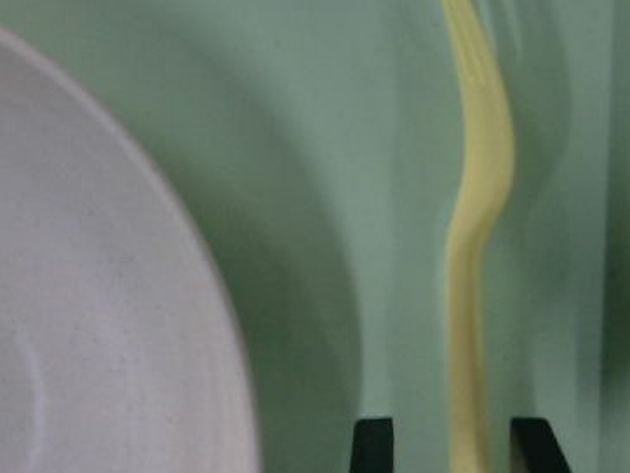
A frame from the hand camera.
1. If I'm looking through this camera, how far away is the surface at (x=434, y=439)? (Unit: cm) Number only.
18.5
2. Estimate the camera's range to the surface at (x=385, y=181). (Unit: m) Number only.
0.179
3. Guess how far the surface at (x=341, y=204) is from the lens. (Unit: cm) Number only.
18.2
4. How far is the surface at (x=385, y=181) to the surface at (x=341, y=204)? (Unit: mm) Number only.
11
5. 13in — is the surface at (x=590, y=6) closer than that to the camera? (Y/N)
Y
